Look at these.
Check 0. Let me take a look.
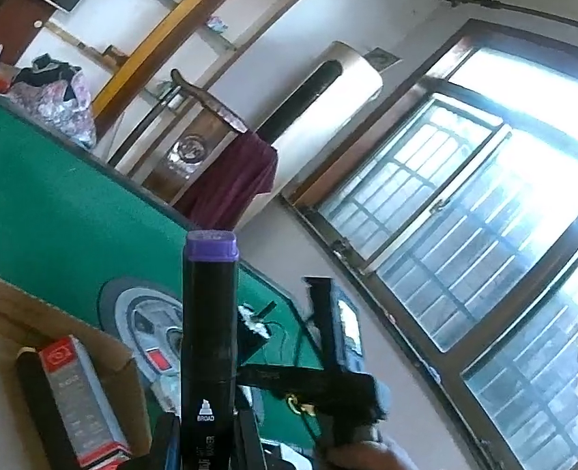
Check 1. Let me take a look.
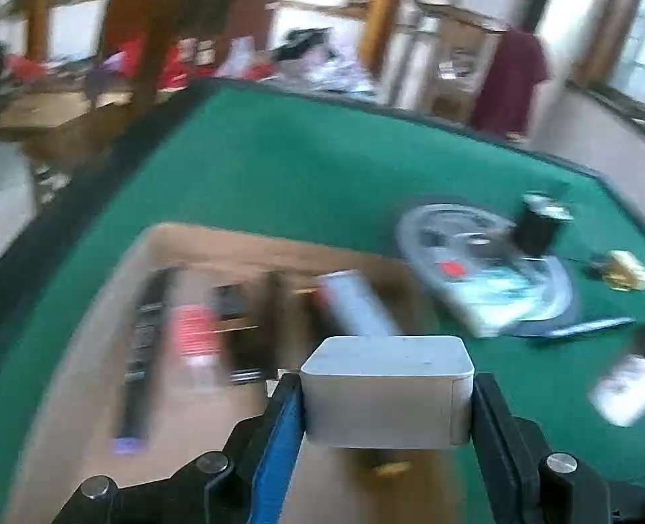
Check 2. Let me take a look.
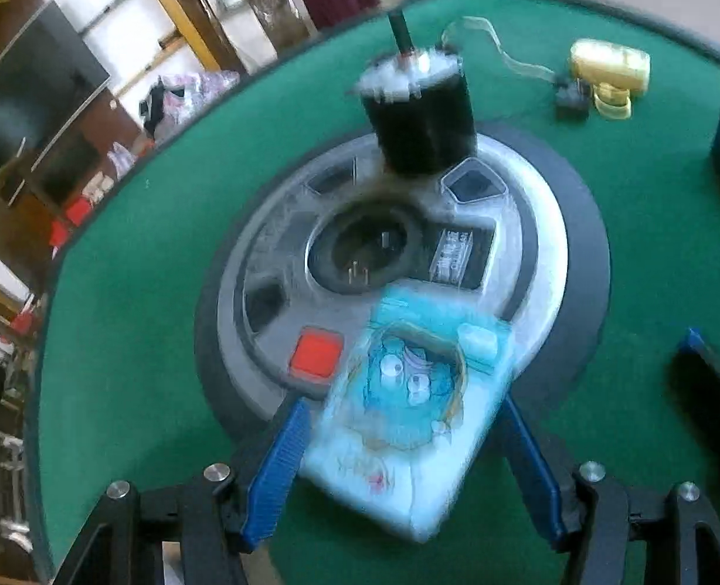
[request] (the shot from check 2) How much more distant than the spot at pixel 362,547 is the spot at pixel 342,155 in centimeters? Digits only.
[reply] 12
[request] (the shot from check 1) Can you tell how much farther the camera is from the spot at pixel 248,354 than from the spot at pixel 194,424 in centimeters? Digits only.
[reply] 3
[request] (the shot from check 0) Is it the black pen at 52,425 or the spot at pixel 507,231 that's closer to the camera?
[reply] black pen at 52,425
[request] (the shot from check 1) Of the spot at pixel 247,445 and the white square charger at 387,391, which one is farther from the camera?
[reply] white square charger at 387,391
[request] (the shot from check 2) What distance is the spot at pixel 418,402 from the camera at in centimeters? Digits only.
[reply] 11
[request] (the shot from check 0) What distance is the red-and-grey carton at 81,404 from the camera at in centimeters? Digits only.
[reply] 21
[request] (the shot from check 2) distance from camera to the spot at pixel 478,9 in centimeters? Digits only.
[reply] 33
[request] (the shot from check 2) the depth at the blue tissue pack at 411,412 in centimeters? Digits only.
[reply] 11
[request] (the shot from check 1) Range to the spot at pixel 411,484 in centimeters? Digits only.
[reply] 20
